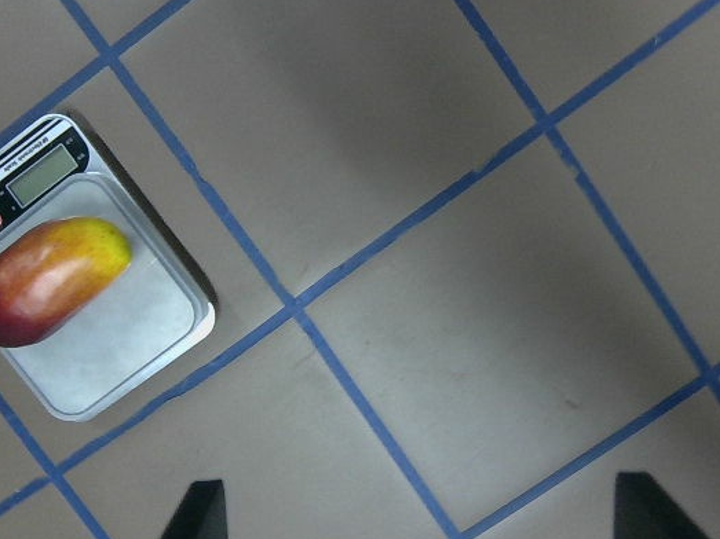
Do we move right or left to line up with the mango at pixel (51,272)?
Left.
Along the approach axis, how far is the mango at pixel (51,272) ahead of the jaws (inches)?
10.3 inches.
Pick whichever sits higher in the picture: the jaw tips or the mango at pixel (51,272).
The mango at pixel (51,272).
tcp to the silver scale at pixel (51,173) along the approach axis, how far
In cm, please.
32.7 centimetres.
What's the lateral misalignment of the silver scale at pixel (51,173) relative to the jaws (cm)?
Left 25.0 centimetres.
